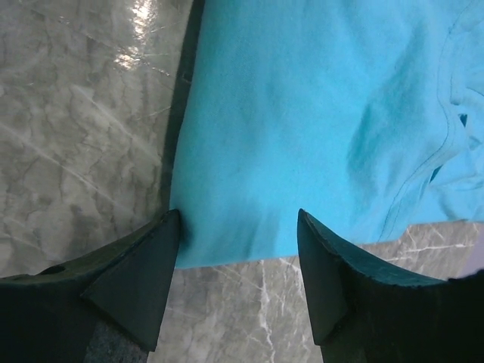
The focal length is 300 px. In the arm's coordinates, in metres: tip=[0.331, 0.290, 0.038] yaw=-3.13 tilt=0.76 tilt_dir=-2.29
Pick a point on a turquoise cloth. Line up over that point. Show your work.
Turquoise cloth: pixel (336, 110)
Where the gripper would land: (227, 209)
Offset right in the picture: about 0.079 m
Offset up in the picture: about 0.046 m
Picture right, in the arm's axes = (cos(yaw), sin(yaw)) = (cos(-3.13), sin(-3.13)) = (-1.000, -0.012)
Picture up, in the arm's axes = (-sin(yaw), cos(yaw)) = (0.012, -1.000)
Move = offset right * picture right + offset up * picture up = 0.079 * (-1.000, -0.012) + 0.046 * (0.012, -1.000) = (-0.078, -0.047) m
New position = tip + move = (0.331, 0.290) + (-0.078, -0.047) = (0.253, 0.243) m
Distance to move = sqrt((-0.078)^2 + (-0.047)^2) = 0.091 m
Lined up already (within 0.02 m)? 0.091 >= 0.02, so no
